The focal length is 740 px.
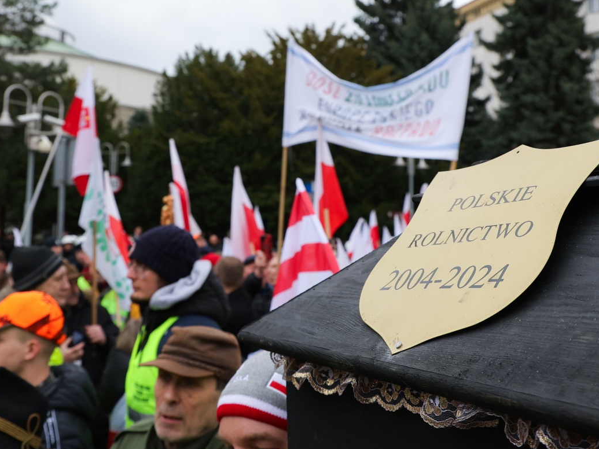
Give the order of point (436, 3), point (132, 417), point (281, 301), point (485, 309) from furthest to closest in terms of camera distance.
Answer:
point (436, 3), point (281, 301), point (132, 417), point (485, 309)

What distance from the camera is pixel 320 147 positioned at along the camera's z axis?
22.4ft

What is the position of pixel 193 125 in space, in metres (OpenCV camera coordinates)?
(-5.15, -4.77, 35.24)

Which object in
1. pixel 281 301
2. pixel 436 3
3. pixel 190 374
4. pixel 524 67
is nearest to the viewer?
pixel 190 374

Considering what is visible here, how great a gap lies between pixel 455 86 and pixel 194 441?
4537mm

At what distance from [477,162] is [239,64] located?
36774 millimetres

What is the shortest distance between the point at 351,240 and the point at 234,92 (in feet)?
86.2

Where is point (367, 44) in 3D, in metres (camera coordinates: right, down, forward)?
(3.03, -8.16, 33.71)

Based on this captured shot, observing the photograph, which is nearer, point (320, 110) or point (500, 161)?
point (500, 161)

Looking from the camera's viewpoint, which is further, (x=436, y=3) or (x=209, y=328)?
(x=436, y=3)

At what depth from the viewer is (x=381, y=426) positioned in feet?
3.84

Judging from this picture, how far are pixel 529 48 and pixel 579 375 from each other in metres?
28.1

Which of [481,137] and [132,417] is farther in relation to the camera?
[481,137]

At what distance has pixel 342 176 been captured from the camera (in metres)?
30.3

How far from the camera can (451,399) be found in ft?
3.25

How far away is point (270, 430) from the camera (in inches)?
74.8

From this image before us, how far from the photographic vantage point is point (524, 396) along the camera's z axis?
87cm

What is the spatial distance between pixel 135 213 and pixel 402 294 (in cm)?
3750

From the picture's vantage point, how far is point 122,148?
45969 millimetres

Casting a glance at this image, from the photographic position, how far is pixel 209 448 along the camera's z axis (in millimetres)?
2634

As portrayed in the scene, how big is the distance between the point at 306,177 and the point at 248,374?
91.7 feet

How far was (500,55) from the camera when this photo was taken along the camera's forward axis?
94.0 ft

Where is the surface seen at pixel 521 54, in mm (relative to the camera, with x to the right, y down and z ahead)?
(8194, -6301, 28123)
